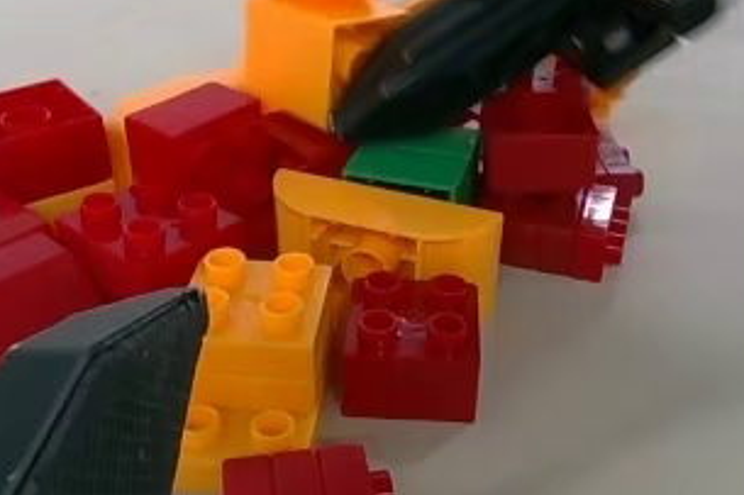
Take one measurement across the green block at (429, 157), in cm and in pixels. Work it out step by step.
Actual size ≈ 2.8 cm
Opposite edges: (369, 144), (476, 167)
Size in pixels = √((476 - 369)² + (167 - 144)²) = 109 px
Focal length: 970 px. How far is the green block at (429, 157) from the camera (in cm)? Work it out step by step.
Distance from the camera = focal length × actual size / size in pixels = 970 × 2.8 / 109 = 24.9 cm
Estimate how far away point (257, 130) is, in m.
0.231
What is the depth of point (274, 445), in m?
0.174
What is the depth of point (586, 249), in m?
0.241
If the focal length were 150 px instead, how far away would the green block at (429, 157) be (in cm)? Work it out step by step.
Distance from the camera = focal length × actual size / size in pixels = 150 × 2.8 / 109 = 3.9 cm
